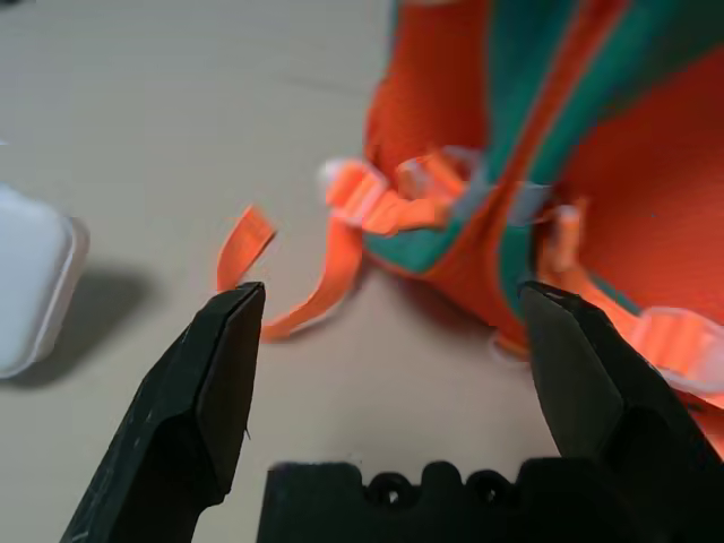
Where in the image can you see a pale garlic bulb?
No pale garlic bulb in this image.
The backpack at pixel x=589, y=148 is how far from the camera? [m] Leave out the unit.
0.17
